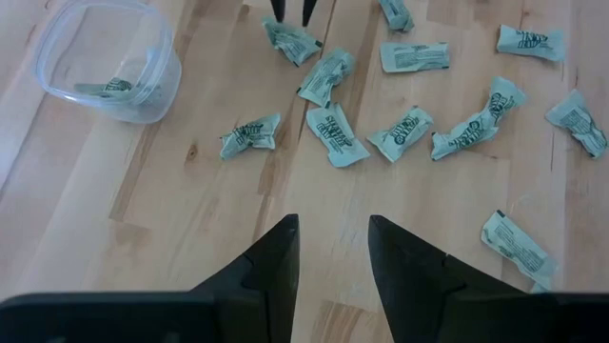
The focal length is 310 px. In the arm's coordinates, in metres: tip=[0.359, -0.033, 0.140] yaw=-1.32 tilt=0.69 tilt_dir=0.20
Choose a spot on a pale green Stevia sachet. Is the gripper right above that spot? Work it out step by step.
Pale green Stevia sachet: at (392, 139)
Spot straight below the gripper: (313, 257)
Offset right in the image: about 0.063 m
Offset up in the image: about 0.090 m
Image right, in the arm's axes = (cos(yaw), sin(yaw)) = (cos(-1.32), sin(-1.32)) = (0.248, -0.969)
Image up, in the arm's axes = (-sin(yaw), cos(yaw)) = (0.969, 0.248)
Move = offset right * image right + offset up * image up = 0.063 * (0.248, -0.969) + 0.090 * (0.969, 0.248) = (0.103, -0.039) m
Target = tip + move = (0.359, -0.033) + (0.103, -0.039) = (0.462, -0.072) m
Distance to move = sqrt(0.103^2 + (-0.039)^2) = 0.110 m
Lined up (within 0.02 m)? 0.110 >= 0.02, so no
